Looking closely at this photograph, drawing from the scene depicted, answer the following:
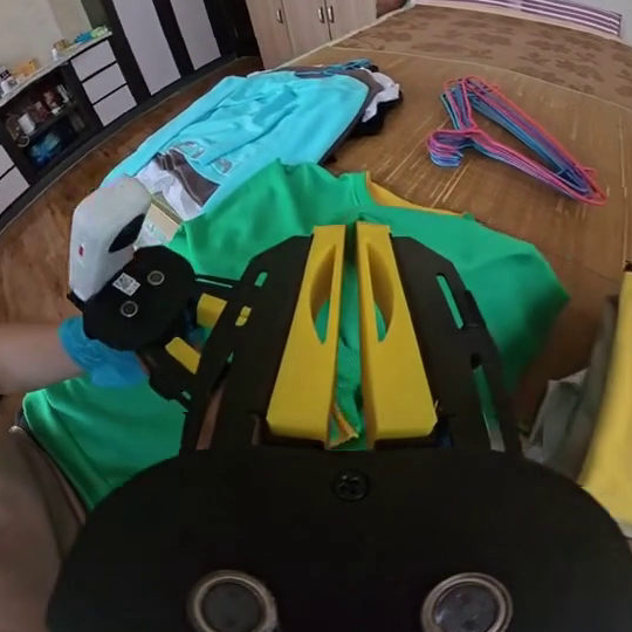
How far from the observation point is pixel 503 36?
3.161 feet

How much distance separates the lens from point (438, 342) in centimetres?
7.7

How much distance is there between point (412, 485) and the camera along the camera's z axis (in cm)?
5.2

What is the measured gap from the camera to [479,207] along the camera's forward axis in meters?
0.537

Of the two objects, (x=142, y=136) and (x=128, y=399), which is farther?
(x=142, y=136)

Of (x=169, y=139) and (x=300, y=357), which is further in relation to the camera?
(x=169, y=139)

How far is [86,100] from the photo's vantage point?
6.841ft

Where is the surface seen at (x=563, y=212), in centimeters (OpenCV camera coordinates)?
(47.6, -17.4, 49.2)

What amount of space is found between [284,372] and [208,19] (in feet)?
12.670

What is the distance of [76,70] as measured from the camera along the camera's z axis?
1853mm

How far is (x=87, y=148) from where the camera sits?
236.8 cm

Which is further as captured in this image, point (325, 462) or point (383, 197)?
point (383, 197)

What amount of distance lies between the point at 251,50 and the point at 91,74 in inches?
65.38

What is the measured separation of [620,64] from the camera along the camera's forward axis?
0.732 m

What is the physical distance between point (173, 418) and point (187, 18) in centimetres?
359.9

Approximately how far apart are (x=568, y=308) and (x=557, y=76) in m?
0.992

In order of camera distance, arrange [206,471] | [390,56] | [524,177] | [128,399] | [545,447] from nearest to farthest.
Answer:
[206,471]
[545,447]
[128,399]
[524,177]
[390,56]

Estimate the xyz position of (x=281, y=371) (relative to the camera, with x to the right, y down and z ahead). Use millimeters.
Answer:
(-8, 13, 76)

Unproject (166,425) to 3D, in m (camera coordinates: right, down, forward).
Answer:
(-0.204, 0.158, 0.429)

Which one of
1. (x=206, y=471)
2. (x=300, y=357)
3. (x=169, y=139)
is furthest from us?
(x=169, y=139)

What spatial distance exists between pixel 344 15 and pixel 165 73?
6.639ft

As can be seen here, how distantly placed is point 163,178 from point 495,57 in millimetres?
1253

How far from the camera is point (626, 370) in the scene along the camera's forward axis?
0.200 m
